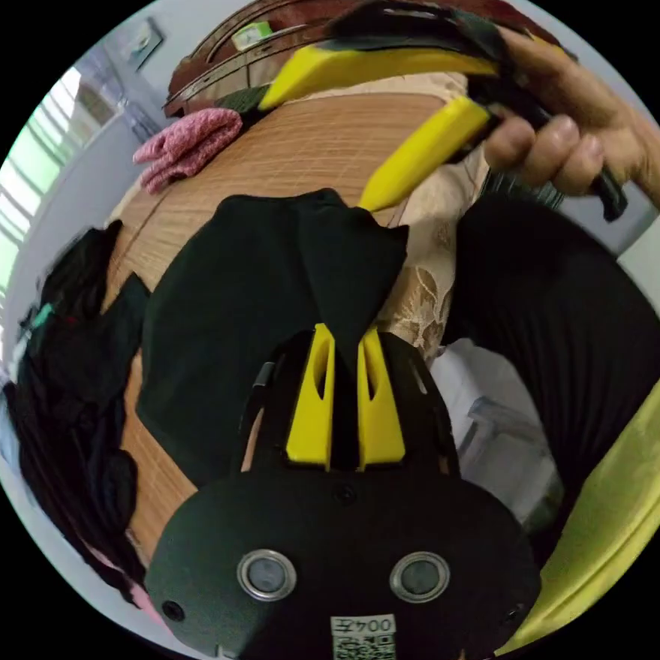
Question: How much distance separates the camera from the spot at pixel x=492, y=255 (metres)?
Answer: 0.200

Question: Tell me if the spot at pixel x=308, y=320 is nearer to the camera than 0.33 metres. Reply YES or NO.
Answer: YES.

Question: Does the spot at pixel x=276, y=266 appear deeper in the image than the spot at pixel x=158, y=276? Reply YES or NO.
Answer: NO.

Question: How much distance separates the camera from the spot at pixel x=439, y=246 (metres)?
Answer: 0.230

Question: Distance from the spot at pixel x=492, y=255 to the spot at pixel x=158, y=276 (metres)?
Answer: 0.570

Question: Find the distance between the spot at pixel x=212, y=230 and the spot at pixel x=439, y=246. Measure in metres.
Answer: 0.278

Question: Please determine how far apart the spot at pixel x=308, y=320 and the spot at pixel x=224, y=282 are. Measure in metres.
Answer: 0.101

Question: What's the camera depth reading for the spot at pixel x=212, y=230 (metres)?
Answer: 0.216

